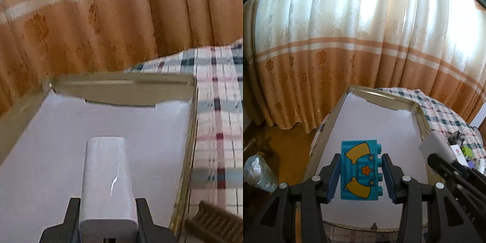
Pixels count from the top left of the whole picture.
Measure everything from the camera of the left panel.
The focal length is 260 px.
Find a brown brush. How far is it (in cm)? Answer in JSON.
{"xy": [241, 240], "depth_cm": 14.5}
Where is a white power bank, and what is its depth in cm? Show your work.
Pixel: (107, 185)
Endpoints: (80, 201), (134, 201)
Apparent span = 134 - 80 = 54 px
Real span ~ 2.1 cm
Depth = focal length * real span / apparent span = 260 * 2.1 / 54 = 10.1 cm
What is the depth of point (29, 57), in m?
0.675
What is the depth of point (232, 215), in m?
0.161
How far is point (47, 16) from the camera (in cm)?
65.1
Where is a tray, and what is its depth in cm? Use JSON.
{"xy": [100, 114], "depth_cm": 30.5}
